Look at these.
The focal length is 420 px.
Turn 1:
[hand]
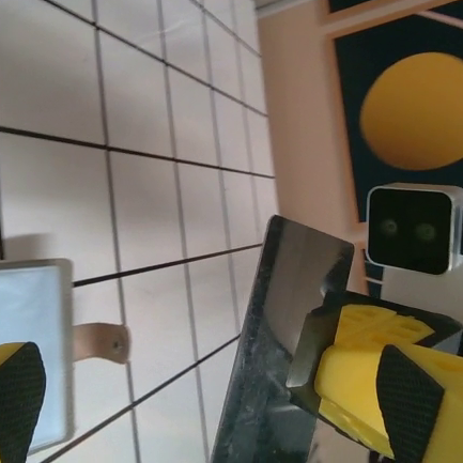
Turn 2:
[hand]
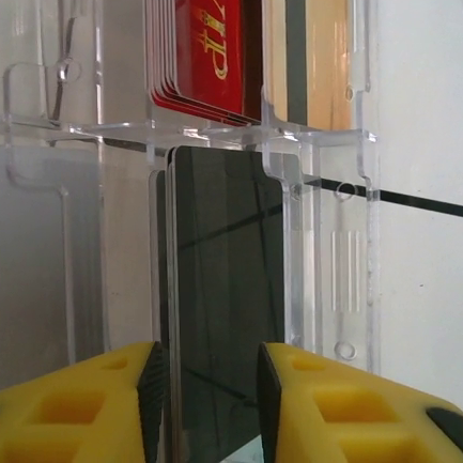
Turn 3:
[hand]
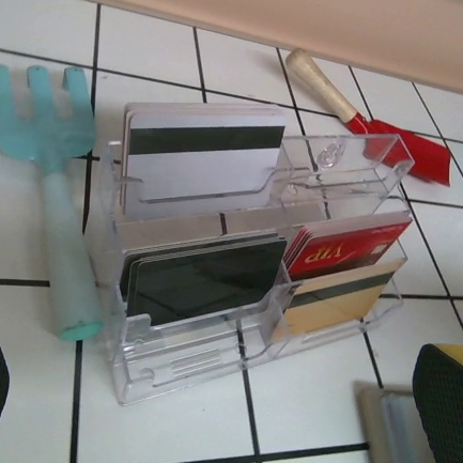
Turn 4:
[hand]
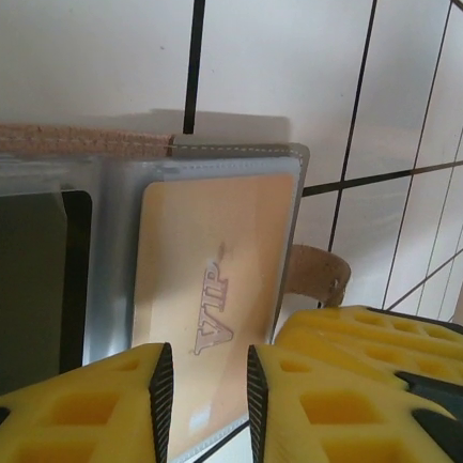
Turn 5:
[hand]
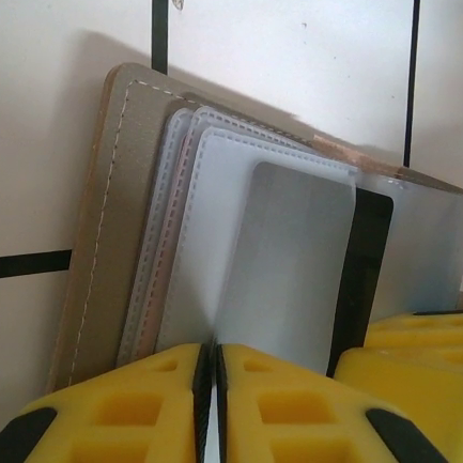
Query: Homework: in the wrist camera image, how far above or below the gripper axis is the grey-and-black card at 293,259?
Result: up by 1.5 cm
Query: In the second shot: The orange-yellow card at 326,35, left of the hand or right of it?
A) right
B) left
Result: A) right
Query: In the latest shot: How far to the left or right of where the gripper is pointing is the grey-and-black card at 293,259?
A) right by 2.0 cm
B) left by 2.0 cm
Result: A) right by 2.0 cm
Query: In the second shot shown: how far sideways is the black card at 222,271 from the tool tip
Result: right by 0.3 cm
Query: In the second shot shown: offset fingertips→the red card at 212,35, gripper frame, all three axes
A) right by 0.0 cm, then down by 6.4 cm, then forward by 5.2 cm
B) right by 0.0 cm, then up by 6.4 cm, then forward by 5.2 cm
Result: B) right by 0.0 cm, then up by 6.4 cm, then forward by 5.2 cm
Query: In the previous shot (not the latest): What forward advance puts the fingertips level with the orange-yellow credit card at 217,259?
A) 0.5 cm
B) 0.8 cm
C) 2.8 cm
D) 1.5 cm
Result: C) 2.8 cm
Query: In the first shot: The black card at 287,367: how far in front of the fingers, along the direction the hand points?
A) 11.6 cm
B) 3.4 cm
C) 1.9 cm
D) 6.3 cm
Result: B) 3.4 cm
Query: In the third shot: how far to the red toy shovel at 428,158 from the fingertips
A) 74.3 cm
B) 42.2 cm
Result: B) 42.2 cm
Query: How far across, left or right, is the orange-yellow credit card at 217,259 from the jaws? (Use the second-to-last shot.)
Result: right by 0.2 cm
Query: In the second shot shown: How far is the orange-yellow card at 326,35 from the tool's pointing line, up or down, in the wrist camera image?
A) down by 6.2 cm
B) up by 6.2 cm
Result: B) up by 6.2 cm
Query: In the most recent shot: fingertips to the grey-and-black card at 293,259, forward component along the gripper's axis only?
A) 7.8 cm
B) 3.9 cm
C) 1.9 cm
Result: C) 1.9 cm
